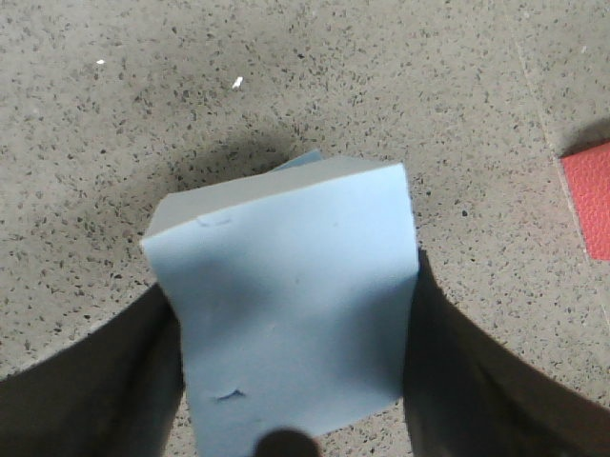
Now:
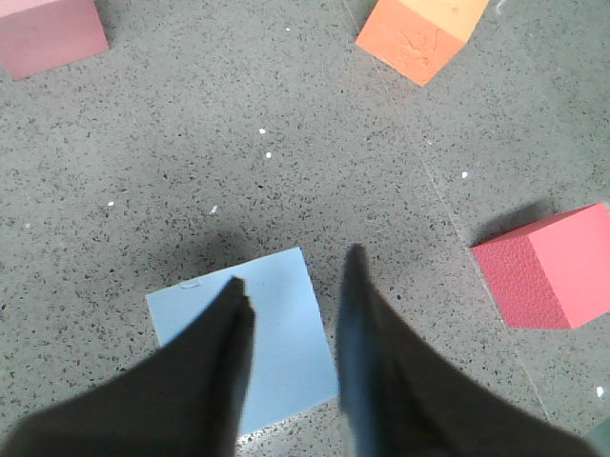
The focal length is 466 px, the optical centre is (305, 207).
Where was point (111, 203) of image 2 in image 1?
[101, 60]
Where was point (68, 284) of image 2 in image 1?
[45, 164]
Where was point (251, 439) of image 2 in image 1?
hidden
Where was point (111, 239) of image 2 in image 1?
[101, 110]
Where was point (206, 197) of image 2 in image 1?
[228, 64]
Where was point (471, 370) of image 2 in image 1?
[540, 305]
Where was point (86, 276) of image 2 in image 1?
[69, 156]
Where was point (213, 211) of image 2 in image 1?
[237, 85]
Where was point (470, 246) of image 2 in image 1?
[560, 156]
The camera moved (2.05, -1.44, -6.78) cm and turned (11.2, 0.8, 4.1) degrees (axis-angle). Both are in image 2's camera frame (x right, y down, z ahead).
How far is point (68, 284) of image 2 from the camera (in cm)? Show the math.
Same point in image 1: (45, 164)
Lens distortion: small
Corrected for the turn = (45, 164) rotated by (-11.2, -0.8, -4.1) degrees = (36, 275)
Shift in x = 36 - 68 = -32 px
Pixels from centre = 36 - 305 = -269 px
Depth = (focal length * move right - pixels from centre * move ahead) / shift = (466 * 2.05 - (-269) * (-6.78)) / (-32) = (955.3 - 1823.82) / (-32) = -868.52 / (-32) = 27.1 cm
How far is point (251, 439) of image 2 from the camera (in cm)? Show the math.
Same point in image 1: hidden, so can't triangulate
Depth: about 27.7 cm
